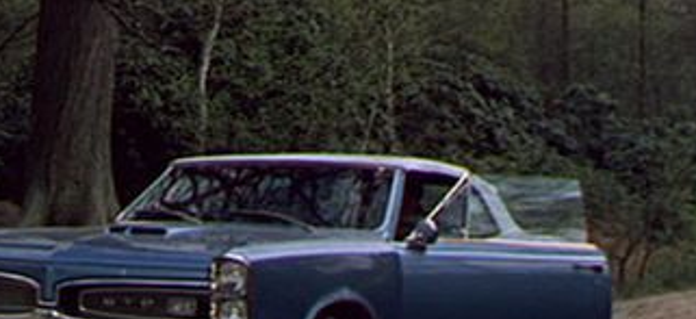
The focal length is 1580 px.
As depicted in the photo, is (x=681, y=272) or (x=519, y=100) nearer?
(x=681, y=272)

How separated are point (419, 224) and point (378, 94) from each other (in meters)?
12.4

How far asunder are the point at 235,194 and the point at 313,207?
0.51 meters

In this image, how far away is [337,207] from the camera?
9104 mm

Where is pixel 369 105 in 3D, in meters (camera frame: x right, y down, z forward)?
(0.30, -0.74, 21.42)

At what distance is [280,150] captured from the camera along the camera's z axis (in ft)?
67.8

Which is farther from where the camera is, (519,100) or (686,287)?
(519,100)

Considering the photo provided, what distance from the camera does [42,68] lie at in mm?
15421

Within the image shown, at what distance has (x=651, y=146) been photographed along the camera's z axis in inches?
1093

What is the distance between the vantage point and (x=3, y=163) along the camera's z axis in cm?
2334

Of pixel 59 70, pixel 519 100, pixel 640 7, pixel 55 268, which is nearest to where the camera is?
pixel 55 268

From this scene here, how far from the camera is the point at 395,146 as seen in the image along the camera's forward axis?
21451mm

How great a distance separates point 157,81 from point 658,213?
8.11 m

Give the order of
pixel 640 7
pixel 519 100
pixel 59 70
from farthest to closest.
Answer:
pixel 640 7 > pixel 519 100 > pixel 59 70

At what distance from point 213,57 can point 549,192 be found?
10.9m

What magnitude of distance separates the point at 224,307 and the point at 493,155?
63.8 ft

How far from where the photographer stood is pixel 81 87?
15.3m

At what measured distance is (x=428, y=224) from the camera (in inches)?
353

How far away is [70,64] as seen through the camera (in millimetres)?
15264

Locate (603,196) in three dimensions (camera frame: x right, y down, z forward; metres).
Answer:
(3.97, 0.57, 24.43)

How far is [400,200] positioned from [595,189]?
16012 mm

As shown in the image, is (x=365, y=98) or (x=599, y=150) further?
(x=599, y=150)

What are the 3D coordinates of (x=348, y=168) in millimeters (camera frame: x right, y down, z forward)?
(0, 51, 9368)
